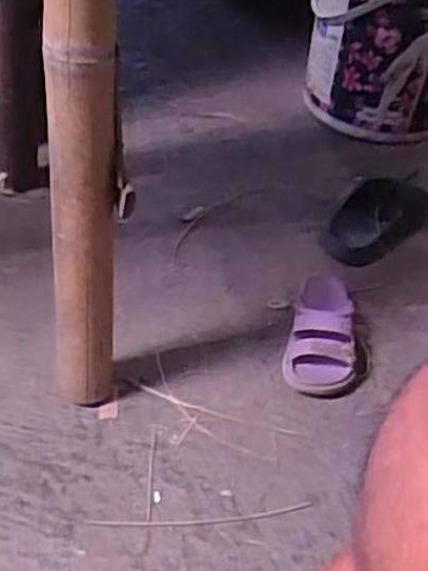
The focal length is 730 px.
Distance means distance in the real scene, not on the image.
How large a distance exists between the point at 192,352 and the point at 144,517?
23.3 centimetres

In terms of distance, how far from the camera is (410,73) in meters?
1.220

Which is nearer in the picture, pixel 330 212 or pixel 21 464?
pixel 21 464

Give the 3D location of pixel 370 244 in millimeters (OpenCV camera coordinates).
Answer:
(226, -59, 1081)

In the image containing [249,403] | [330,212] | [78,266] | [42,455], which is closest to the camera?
[78,266]

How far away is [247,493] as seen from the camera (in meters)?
0.759

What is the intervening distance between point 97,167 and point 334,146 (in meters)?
0.730

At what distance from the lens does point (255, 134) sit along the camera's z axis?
129.9cm

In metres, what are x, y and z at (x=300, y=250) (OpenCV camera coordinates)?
(0.123, -0.049, 1.068)

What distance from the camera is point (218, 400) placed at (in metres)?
0.843

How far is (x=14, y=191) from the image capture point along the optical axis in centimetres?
107.3

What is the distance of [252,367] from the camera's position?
2.930 ft

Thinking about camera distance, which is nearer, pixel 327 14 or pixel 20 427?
pixel 20 427

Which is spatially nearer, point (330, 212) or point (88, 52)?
point (88, 52)

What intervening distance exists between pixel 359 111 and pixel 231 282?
0.466m

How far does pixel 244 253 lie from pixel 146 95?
43.0 cm

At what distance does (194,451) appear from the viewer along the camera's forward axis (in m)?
0.784

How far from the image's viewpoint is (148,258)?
1009mm

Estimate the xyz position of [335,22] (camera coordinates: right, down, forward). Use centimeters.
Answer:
(20.0, -43.5, 123.9)

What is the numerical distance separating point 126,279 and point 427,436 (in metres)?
0.742

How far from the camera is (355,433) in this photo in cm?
83.4

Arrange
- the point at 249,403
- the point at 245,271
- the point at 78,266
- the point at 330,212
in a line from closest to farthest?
the point at 78,266
the point at 249,403
the point at 245,271
the point at 330,212

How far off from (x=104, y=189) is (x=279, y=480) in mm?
361
